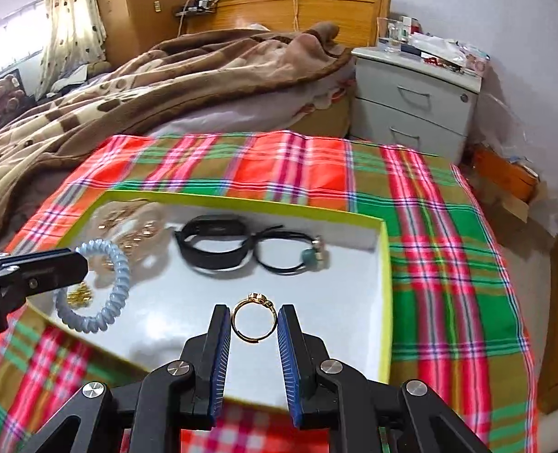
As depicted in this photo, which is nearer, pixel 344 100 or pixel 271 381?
pixel 271 381

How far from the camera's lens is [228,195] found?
0.292 meters

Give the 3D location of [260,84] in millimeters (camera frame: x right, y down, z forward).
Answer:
(-38, -344, 617)

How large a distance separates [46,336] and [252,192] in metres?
0.249

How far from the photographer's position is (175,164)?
1.143 feet

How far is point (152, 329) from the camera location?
0.590 ft

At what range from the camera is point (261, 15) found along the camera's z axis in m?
1.254

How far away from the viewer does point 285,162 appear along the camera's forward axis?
1.067 feet

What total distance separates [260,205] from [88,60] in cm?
265.9

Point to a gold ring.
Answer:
(254, 320)

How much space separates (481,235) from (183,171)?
13.77 inches

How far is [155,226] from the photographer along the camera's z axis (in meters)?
0.245

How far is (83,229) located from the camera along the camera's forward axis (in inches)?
9.22

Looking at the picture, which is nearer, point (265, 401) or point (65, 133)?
point (265, 401)

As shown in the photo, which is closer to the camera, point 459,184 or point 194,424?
point 194,424

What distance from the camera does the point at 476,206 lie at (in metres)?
0.282

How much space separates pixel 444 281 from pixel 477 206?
0.479ft

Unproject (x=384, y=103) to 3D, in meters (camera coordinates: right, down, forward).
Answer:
(0.335, -0.384, 0.779)
